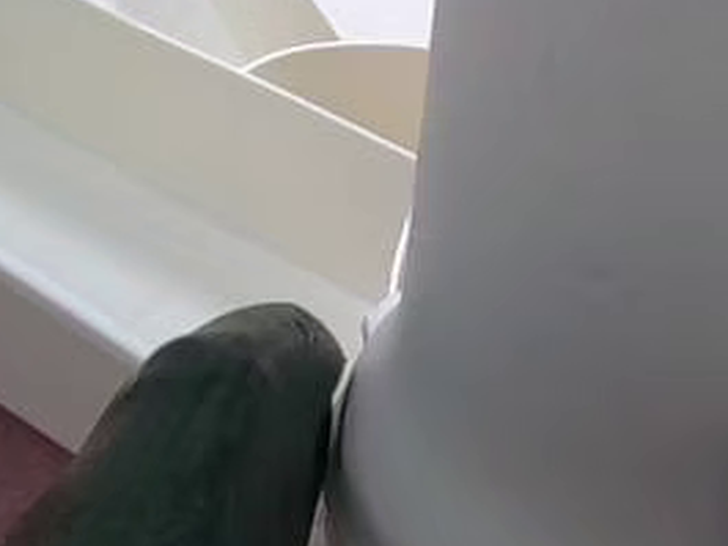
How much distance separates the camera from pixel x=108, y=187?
18.9 centimetres

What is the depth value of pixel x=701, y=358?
7.3 centimetres

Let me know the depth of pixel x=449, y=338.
8.0 centimetres

